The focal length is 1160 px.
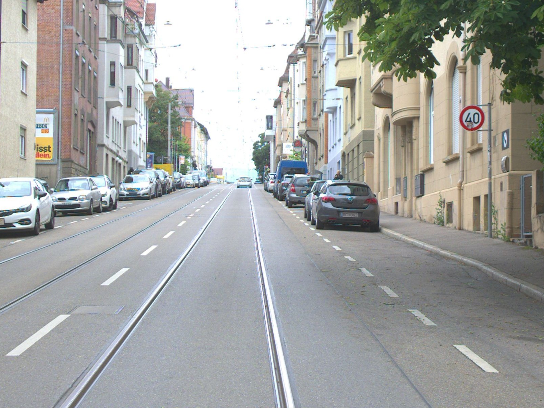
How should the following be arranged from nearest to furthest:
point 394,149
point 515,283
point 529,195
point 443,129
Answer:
point 515,283 → point 529,195 → point 443,129 → point 394,149

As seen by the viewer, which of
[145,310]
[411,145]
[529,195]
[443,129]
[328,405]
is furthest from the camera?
[411,145]

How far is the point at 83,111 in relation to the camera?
64.1 meters

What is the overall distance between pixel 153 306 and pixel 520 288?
19.8ft

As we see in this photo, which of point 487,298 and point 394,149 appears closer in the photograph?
point 487,298

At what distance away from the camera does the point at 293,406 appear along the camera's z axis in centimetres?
800

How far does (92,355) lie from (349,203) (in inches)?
917

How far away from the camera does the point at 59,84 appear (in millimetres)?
63425

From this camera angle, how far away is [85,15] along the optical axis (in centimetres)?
6592

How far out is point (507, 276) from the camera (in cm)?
1824

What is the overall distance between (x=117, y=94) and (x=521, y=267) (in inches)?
2470

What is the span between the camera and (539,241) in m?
22.8

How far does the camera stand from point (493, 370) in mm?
9680

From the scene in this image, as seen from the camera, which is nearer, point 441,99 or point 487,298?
point 487,298

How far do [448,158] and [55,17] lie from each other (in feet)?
116

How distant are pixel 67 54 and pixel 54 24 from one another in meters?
1.74

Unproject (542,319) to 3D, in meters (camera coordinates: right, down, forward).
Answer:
(3.21, 1.36, 13.88)

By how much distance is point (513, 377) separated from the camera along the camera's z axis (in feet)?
30.9

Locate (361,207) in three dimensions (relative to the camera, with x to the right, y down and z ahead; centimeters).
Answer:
(252, 11, 3293)

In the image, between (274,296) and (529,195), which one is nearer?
(274,296)

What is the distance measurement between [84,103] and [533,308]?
51776mm

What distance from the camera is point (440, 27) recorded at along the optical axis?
1519 centimetres

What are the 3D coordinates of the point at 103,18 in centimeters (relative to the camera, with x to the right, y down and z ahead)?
(-1040, -1138, 7175)
